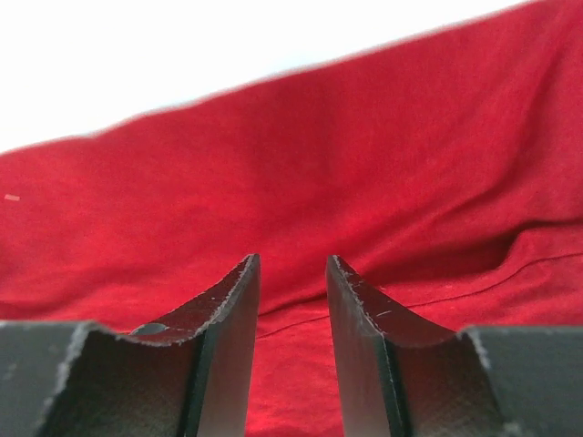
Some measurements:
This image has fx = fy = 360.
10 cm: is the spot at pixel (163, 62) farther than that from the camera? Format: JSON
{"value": true}
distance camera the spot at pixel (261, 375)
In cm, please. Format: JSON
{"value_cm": 22.8}
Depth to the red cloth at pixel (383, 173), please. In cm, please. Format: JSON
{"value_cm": 16.8}
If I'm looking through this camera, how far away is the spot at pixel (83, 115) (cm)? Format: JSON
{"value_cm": 18.2}
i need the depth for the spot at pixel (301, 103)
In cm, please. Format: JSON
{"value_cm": 16.3}
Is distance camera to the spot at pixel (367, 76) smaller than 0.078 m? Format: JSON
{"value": false}
